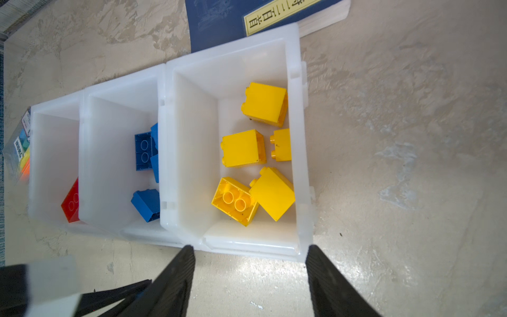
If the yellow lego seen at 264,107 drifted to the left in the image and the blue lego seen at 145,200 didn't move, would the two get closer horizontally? Yes
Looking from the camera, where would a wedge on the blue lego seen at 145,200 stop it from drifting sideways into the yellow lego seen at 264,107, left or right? Right
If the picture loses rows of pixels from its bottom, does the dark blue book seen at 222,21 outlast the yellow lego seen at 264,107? Yes
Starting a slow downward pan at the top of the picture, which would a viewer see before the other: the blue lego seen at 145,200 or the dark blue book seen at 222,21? The dark blue book
